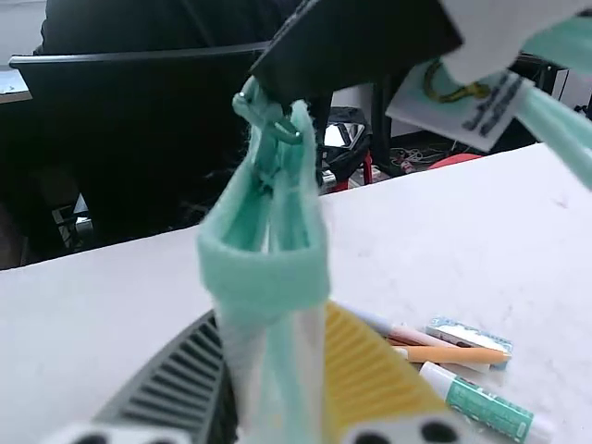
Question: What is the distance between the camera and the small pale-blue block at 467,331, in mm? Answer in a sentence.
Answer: The small pale-blue block at 467,331 has a depth from the camera of 319 millimeters.

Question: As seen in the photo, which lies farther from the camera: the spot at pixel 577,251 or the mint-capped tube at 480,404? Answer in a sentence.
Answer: Of the spot at pixel 577,251 and the mint-capped tube at 480,404, the one sitting further away is the spot at pixel 577,251.

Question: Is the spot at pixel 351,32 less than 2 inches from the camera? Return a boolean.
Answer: False

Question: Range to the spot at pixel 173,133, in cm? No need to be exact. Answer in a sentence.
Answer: The estimated depth of the spot at pixel 173,133 from the camera is 63 centimeters.

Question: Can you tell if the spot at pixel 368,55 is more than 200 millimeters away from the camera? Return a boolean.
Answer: False

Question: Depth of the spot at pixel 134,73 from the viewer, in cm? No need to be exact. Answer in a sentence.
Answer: The spot at pixel 134,73 sits 53 centimeters from the camera.

